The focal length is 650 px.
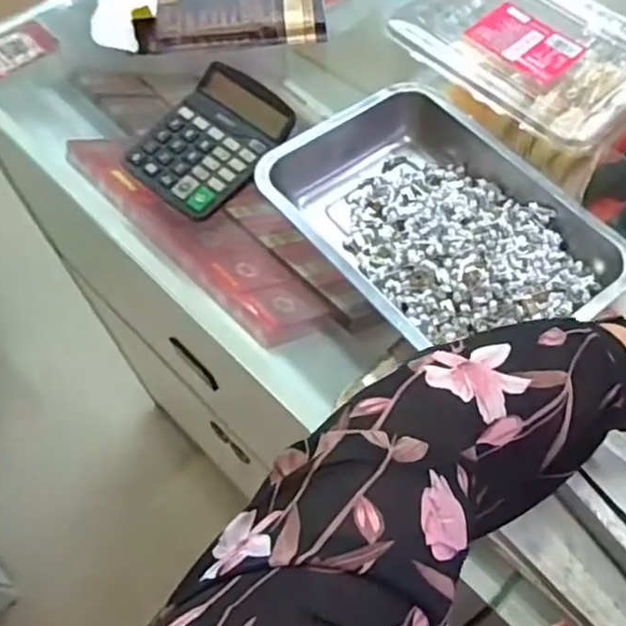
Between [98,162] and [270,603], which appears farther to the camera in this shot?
[98,162]

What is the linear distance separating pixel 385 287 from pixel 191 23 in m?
0.40

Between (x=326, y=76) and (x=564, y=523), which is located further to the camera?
(x=326, y=76)

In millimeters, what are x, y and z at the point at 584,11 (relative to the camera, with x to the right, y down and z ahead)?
(274, -297, 647)

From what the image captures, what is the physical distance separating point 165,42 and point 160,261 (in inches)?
10.49

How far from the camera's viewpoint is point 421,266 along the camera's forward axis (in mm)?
560

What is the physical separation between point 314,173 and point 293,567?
0.48 m

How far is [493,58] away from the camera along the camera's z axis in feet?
2.04

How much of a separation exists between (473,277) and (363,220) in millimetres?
135

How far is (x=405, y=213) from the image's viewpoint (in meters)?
0.61

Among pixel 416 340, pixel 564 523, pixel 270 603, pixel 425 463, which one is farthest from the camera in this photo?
pixel 416 340

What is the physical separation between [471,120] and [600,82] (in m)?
0.12

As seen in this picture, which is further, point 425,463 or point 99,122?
point 99,122

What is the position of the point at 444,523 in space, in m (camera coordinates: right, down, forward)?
(0.052, 0.083, 0.241)

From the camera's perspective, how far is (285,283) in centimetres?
68.5

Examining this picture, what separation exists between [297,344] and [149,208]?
230mm

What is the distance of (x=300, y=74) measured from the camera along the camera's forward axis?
116.2 centimetres

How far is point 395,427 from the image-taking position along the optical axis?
0.850 feet

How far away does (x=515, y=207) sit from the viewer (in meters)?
0.60

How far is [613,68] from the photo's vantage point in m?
0.61

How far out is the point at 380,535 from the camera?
220 millimetres

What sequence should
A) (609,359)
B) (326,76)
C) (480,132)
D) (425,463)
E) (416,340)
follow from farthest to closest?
(326,76), (480,132), (416,340), (609,359), (425,463)

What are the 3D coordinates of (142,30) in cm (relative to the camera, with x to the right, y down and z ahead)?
(-17.9, -30.4, 76.2)
